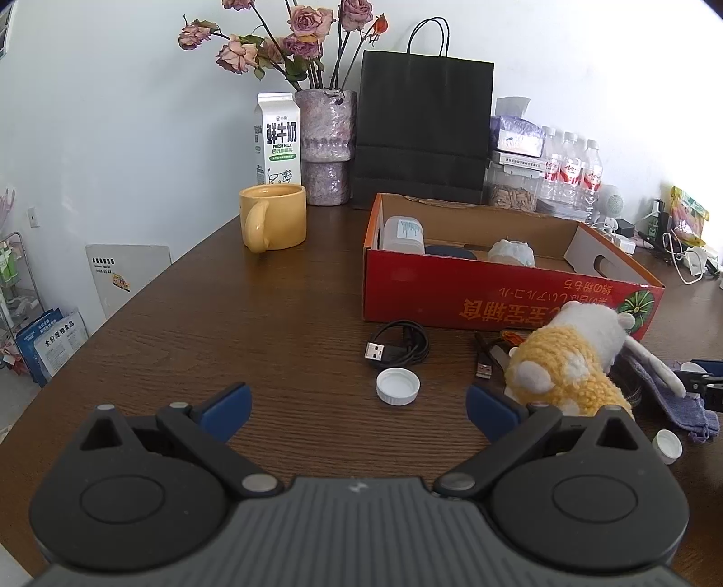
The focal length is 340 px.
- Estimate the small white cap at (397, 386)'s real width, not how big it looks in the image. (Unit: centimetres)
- 3.0 cm
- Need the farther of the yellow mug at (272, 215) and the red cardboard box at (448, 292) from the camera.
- the yellow mug
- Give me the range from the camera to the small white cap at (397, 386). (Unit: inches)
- 9.0 in
